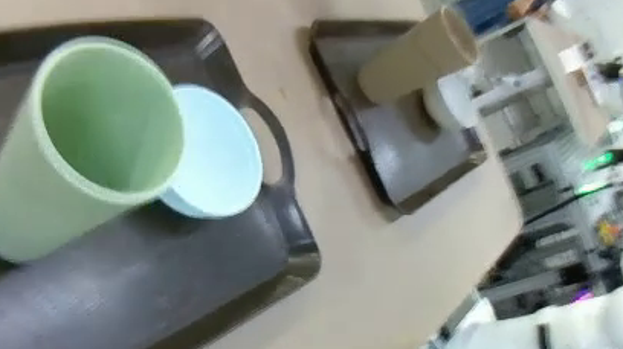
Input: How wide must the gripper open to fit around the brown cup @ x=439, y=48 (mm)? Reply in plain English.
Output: I'd put it at 75 mm.
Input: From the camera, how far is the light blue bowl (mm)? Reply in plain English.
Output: It's 444 mm away.
